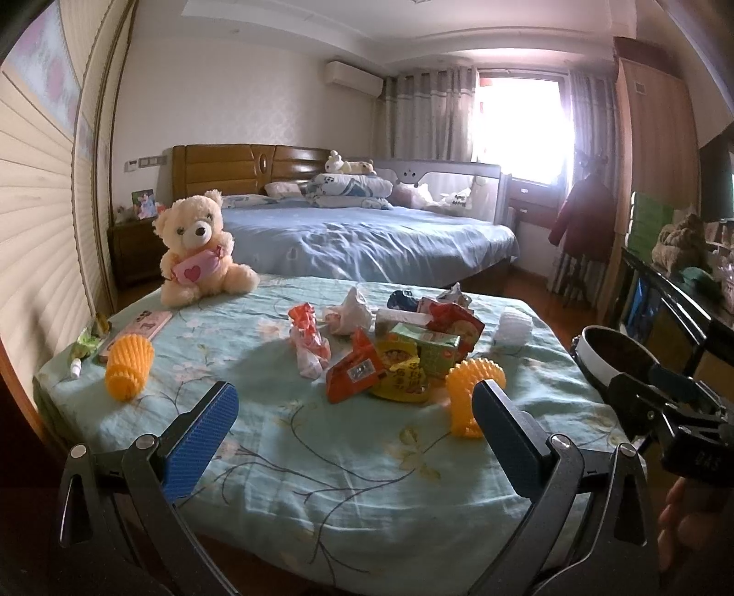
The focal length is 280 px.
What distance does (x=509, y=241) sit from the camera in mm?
1645

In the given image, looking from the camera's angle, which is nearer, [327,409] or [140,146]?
[327,409]

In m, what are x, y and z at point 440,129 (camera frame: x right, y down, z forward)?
(0.948, -1.883, 2.585)

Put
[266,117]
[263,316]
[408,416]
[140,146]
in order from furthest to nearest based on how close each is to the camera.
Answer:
[266,117]
[140,146]
[263,316]
[408,416]

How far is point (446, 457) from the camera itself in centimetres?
21.5

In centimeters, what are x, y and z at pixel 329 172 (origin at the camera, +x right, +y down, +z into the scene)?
(-17.6, -95.8, 194.9)

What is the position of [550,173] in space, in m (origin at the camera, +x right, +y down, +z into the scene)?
(1.910, -1.237, 2.046)

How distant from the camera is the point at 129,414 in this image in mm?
212

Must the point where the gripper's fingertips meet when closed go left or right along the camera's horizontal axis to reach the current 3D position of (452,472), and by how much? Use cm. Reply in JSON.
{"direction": "right", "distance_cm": 8.5}

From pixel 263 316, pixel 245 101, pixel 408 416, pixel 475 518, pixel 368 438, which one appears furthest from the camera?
pixel 245 101

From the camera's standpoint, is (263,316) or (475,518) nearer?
(475,518)

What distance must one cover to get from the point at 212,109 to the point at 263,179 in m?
0.892

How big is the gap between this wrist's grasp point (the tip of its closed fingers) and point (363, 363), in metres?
0.157

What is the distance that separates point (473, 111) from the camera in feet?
7.442

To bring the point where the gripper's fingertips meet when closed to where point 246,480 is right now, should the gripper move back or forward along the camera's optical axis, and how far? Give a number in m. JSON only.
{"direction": "forward", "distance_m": 0.051}

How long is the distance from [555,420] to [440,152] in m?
3.077

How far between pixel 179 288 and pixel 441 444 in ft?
1.546

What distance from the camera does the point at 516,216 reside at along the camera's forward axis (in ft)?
7.690

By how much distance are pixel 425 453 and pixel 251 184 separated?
264.4cm

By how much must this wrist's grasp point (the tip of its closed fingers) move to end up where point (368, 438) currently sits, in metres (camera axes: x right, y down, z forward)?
(0.014, 0.091, 0.109)

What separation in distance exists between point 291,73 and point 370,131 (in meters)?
1.331

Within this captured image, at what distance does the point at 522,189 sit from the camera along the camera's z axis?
2.252 metres

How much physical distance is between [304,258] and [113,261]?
6.182 feet

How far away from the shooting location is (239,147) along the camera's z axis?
84.89 inches

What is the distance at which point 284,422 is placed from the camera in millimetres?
248

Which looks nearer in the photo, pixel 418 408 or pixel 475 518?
pixel 475 518

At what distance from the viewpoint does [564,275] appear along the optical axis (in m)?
2.013
